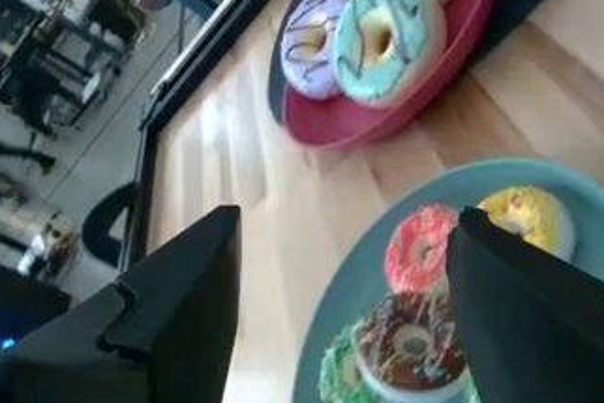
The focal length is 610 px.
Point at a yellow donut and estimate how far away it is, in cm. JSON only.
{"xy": [522, 207], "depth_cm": 25.3}
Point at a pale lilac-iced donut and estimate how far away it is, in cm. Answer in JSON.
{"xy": [308, 34], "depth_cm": 47.4}
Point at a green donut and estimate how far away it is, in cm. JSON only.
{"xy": [351, 402], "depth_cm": 27.3}
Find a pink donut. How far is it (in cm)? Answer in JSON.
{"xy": [417, 244], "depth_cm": 29.2}
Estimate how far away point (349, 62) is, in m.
0.399
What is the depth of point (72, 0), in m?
4.819
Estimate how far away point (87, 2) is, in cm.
485.1
